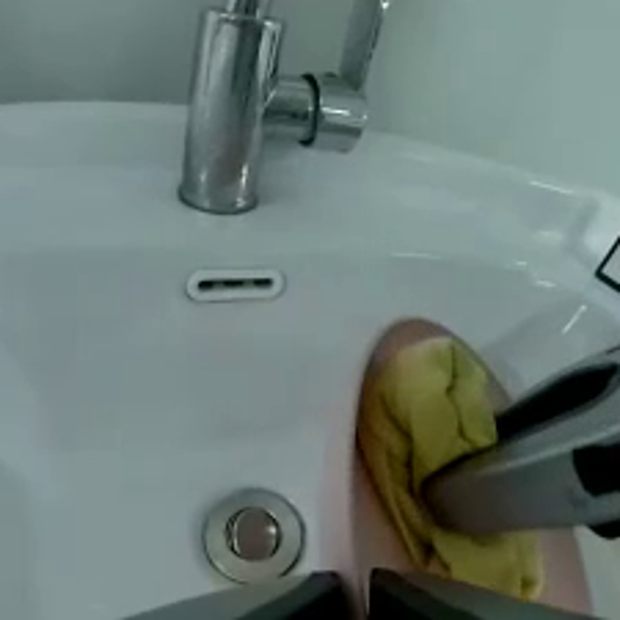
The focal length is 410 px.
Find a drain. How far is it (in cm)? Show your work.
Pixel: (252, 535)
Edges: (202, 535), (301, 535)
Span in the image = 301 - 202 = 99 px
Actual span ~ 6.2 cm
Distance = focal length * actual span / span in the image = 410 * 6.2 / 99 = 25.7 cm
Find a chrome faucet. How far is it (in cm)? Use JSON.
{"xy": [241, 97], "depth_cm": 18.8}
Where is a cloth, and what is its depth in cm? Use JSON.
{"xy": [431, 403], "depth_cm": 15.6}
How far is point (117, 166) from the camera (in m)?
0.227
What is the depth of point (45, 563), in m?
0.194
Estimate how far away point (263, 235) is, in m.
0.224
